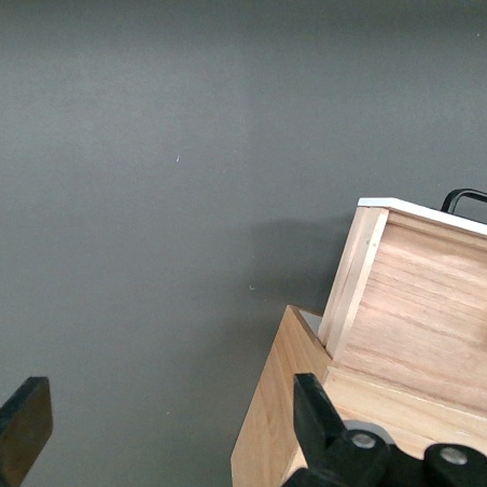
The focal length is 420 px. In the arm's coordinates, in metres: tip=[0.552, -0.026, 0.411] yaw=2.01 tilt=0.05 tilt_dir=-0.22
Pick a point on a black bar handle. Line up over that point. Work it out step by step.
Black bar handle: at (463, 192)
Going straight down, the gripper lands at: (203, 250)
Gap right in the picture ≈ 0.268 m
Gap up in the picture ≈ 0.076 m
Picture right, in the arm's axes = (cos(yaw), sin(yaw)) = (cos(2.01), sin(2.01)) = (-0.425, 0.905)
Picture up, in the arm's axes = (-sin(yaw), cos(yaw)) = (-0.905, -0.425)
Move = gap right · picture right + gap up · picture up = 0.268 · (-0.425, 0.905) + 0.076 · (-0.905, -0.425) = (-0.183, 0.210) m
Goal = tip + move = (0.552, -0.026) + (-0.183, 0.210) = (0.369, 0.184) m
Length of the move = √((-0.183)² + 0.210²) = 0.279 m
Lined up before moving (within 0.02 m)? 0.279 ≥ 0.02, so no
